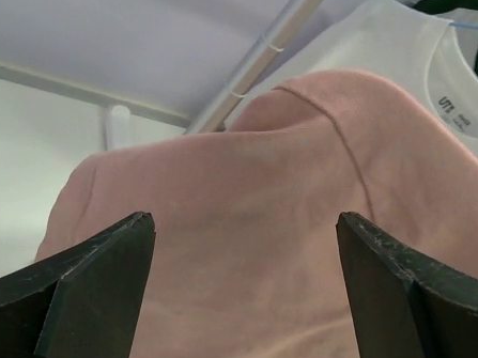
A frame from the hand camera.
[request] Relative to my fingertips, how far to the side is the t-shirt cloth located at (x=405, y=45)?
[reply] I'd say 7.2 inches right.
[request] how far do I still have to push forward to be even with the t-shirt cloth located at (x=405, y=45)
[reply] Around 14.1 inches to go.
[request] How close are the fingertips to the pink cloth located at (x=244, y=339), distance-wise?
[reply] Roughly 3.1 inches.
